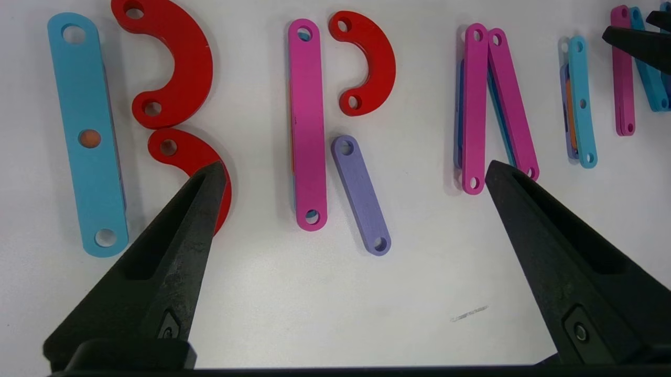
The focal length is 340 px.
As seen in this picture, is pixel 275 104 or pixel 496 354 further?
pixel 496 354

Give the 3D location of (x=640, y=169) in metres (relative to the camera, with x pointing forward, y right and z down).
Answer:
(0.361, 0.333, -0.017)

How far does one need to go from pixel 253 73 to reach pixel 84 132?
0.095 metres

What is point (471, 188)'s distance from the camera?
0.260m

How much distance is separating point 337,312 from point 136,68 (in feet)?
0.637

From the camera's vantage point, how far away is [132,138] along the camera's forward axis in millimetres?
184

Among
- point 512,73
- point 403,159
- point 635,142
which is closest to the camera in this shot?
point 403,159

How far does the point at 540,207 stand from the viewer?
9.7 centimetres

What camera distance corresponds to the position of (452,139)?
0.266 meters

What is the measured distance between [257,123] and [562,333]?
179 mm

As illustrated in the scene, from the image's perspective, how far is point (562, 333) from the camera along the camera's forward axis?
8.3cm

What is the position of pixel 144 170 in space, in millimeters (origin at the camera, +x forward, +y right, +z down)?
(187, -104, -8)

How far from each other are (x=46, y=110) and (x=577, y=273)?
0.229m

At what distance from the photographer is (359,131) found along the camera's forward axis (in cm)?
23.5

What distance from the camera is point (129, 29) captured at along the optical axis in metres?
0.176

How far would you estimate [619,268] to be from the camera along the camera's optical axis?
77mm

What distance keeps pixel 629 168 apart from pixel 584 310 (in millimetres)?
384

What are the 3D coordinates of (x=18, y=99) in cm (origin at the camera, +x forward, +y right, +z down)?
(16.5, -15.5, -4.3)

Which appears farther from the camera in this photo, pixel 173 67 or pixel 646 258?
pixel 646 258

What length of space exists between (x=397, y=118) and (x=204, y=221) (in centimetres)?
17.9

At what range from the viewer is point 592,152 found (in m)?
0.310

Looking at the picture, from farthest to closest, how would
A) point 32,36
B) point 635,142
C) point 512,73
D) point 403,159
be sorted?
point 635,142
point 512,73
point 403,159
point 32,36
